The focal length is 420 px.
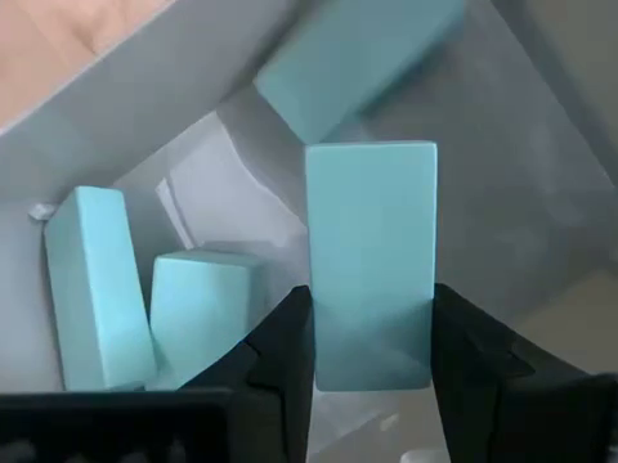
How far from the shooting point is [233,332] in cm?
12.2

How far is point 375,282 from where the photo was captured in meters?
0.096

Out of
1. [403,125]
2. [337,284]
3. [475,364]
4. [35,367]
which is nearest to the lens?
[475,364]

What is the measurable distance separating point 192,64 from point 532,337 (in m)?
0.140

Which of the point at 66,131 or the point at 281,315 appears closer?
the point at 281,315

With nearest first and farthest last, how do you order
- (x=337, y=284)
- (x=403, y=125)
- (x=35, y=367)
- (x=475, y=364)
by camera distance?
1. (x=475, y=364)
2. (x=337, y=284)
3. (x=35, y=367)
4. (x=403, y=125)

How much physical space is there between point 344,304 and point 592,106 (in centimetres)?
10.5

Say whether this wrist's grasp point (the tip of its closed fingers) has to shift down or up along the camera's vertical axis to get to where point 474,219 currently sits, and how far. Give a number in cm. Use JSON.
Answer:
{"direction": "up", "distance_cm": 2.3}

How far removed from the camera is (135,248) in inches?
6.04

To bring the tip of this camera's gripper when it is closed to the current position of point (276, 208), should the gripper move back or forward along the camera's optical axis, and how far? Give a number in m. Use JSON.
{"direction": "forward", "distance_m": 0.042}

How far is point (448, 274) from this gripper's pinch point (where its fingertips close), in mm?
52

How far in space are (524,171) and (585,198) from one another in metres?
0.023

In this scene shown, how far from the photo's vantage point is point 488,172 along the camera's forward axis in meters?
0.143

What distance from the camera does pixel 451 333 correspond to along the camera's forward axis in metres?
0.080

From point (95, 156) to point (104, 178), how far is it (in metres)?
0.017

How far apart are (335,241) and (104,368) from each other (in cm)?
7.2

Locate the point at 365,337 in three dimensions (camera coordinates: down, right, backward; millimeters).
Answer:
(25, 13, -99)

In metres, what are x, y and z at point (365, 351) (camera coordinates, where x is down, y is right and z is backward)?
(0.029, 0.014, -0.099)

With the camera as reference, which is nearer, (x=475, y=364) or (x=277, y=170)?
(x=475, y=364)

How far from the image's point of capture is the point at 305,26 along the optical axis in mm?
128

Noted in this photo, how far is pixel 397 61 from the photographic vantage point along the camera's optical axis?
12.6 cm

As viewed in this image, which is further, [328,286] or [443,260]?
[443,260]

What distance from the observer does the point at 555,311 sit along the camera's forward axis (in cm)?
14.1

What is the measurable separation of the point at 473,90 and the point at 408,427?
0.122 m

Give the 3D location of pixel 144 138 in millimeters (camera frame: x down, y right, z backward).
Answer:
(-31, -54, -139)

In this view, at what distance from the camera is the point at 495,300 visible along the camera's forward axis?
0.145 meters

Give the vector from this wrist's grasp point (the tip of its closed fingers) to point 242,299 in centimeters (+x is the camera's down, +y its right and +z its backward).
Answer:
(0.1, -3.4, -1.3)
